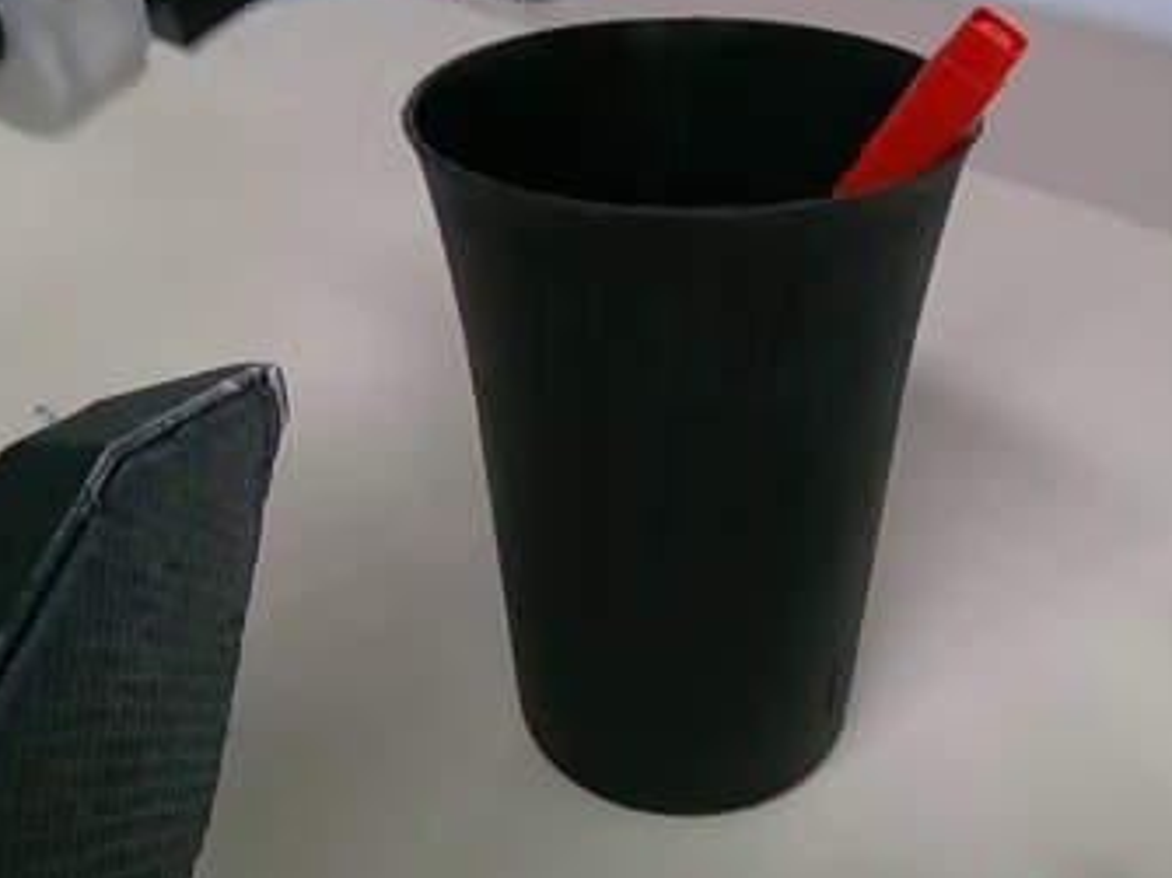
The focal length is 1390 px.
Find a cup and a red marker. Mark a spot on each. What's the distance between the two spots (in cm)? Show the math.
Cup: pixel (694, 411), depth ≈ 18.0 cm
Red marker: pixel (939, 103), depth ≈ 18.1 cm
Offset in the image plane ≈ 5.1 cm
Depth offset = 18.1 − 18.0 = 0.1 cm
Distance = √(offset in the image plane² + depth offset²) = √(5.1² + 0.1²) = 5.1 cm
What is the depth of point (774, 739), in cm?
22.0
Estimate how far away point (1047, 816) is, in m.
0.23
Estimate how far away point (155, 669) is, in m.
0.08
